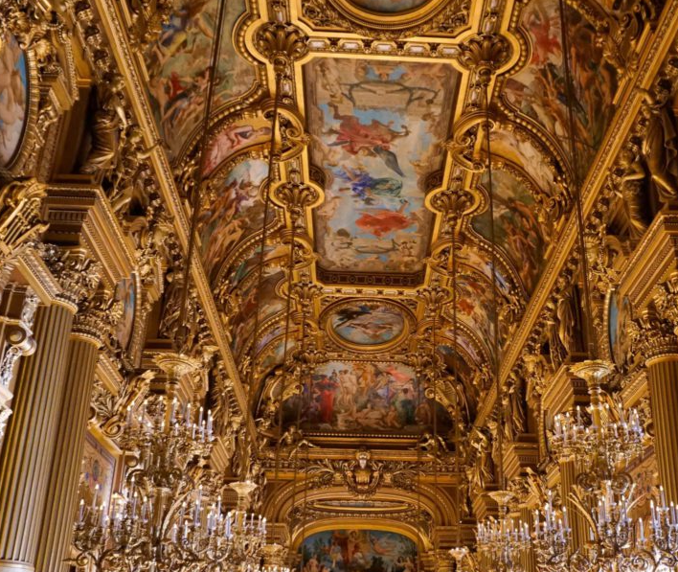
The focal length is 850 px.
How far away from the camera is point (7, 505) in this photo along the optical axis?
7.94 metres

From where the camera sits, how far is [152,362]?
13.1 m

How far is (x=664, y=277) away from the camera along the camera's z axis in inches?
372

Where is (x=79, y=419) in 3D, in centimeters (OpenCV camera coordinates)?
(-283, 146, 939)

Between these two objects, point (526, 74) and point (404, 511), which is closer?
point (526, 74)

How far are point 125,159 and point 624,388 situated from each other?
23.8 ft

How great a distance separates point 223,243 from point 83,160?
8274 mm

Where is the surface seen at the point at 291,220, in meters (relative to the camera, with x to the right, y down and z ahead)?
(-1.01, -1.39, 18.44)

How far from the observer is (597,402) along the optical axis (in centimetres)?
759

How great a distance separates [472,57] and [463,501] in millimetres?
16411

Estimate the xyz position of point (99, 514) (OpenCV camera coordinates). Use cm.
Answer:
(-223, 213, 796)

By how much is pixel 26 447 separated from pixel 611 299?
27.4ft

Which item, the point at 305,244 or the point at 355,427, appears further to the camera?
the point at 355,427

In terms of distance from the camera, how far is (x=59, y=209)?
9.32m

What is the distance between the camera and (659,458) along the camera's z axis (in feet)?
30.4

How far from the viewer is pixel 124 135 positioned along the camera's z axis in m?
11.1

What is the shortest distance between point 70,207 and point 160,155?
351 centimetres

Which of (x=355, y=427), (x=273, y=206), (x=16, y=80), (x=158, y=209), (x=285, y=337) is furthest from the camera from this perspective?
(x=355, y=427)

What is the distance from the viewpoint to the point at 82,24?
979 centimetres

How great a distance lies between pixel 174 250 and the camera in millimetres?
14567

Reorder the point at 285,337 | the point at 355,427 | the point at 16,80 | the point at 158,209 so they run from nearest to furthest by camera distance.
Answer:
the point at 16,80 → the point at 158,209 → the point at 285,337 → the point at 355,427

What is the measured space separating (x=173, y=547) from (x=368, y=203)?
12166mm

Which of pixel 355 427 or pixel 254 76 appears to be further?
pixel 355 427
